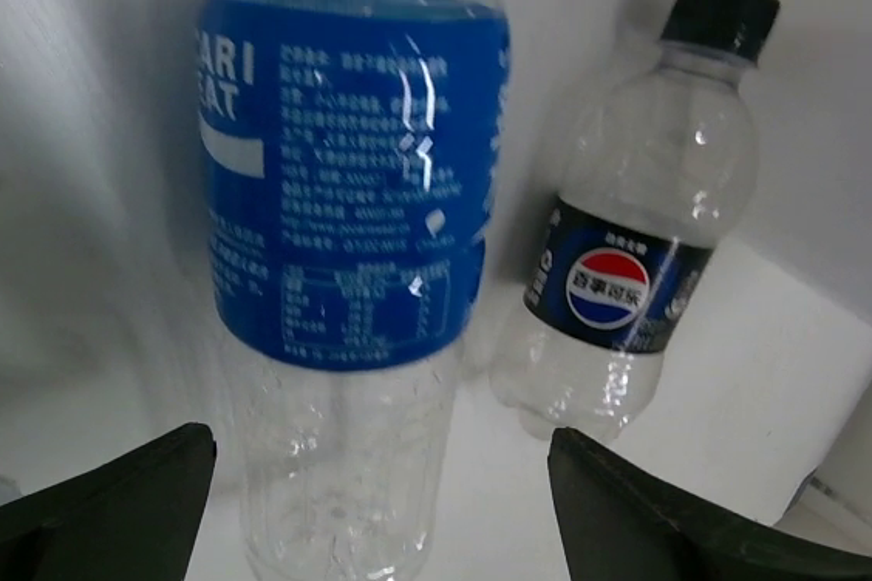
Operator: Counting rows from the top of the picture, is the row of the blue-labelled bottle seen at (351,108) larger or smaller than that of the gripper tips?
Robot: smaller
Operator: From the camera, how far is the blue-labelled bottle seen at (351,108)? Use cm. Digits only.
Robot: 10.0
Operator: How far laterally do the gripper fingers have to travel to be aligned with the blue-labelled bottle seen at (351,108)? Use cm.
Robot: left 0.3
